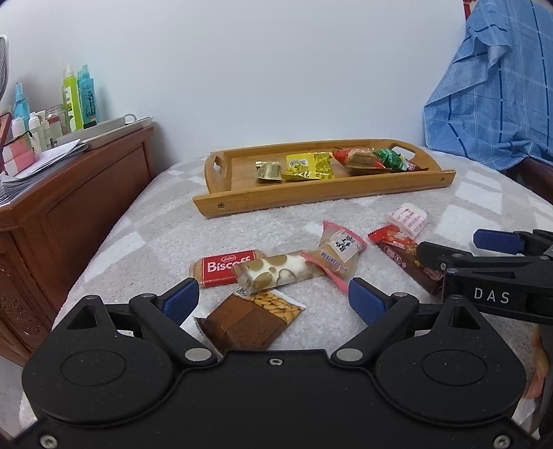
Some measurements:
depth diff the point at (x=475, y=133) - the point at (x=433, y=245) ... 440mm
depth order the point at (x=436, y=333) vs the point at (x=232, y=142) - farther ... The point at (x=232, y=142)
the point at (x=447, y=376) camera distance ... 44mm
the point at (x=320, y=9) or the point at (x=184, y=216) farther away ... The point at (x=320, y=9)
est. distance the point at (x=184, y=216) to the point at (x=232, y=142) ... 414mm
